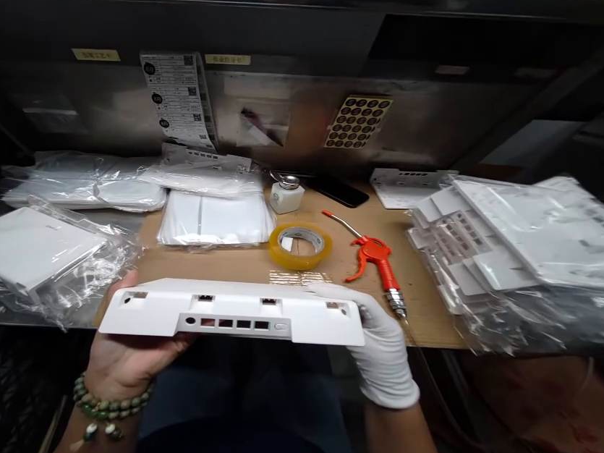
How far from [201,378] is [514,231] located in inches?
24.74

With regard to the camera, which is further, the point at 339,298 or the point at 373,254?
the point at 373,254

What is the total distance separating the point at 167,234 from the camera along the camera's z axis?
0.384m

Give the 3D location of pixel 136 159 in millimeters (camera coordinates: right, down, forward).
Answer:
(-400, -218, 488)

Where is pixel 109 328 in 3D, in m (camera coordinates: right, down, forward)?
(-0.159, 0.114, 0.155)

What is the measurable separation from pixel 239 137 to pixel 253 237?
12.30 inches

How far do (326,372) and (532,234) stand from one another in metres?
0.443

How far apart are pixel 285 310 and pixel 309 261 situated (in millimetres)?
213

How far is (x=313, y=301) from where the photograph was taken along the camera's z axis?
0.755ft

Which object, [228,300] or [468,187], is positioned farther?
[468,187]

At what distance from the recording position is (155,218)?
1.412 feet

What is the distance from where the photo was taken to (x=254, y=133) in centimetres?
50.1

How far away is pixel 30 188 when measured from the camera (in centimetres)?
35.8

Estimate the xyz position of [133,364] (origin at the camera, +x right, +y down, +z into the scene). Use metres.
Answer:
(-0.142, 0.157, 0.160)

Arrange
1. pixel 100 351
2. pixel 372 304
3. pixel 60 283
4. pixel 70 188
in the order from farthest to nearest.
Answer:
1. pixel 70 188
2. pixel 60 283
3. pixel 372 304
4. pixel 100 351

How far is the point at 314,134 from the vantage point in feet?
1.903

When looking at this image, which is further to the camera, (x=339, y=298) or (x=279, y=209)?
(x=279, y=209)

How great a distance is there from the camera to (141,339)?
0.173 meters

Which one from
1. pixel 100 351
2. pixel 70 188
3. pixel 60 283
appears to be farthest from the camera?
pixel 70 188

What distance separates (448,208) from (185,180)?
0.502m

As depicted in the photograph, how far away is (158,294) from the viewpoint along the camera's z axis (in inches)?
7.26

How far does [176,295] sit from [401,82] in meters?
0.580

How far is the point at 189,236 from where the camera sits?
391 millimetres
